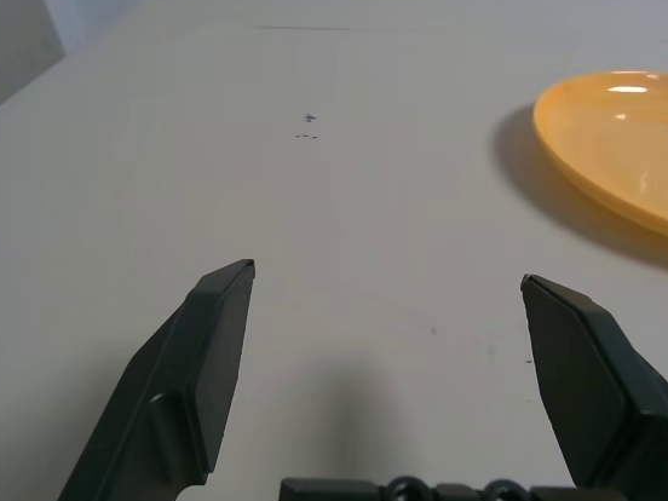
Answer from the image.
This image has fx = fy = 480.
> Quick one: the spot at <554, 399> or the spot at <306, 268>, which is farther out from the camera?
The spot at <306, 268>.
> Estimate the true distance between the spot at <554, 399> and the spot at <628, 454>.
24 mm.
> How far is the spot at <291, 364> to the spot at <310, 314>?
25 mm.
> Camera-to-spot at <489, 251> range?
219 mm.
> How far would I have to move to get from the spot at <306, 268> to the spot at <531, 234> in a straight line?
108 mm.
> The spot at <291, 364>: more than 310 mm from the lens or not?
No.
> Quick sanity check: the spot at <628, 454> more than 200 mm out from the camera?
No.
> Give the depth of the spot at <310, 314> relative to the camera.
196 mm.
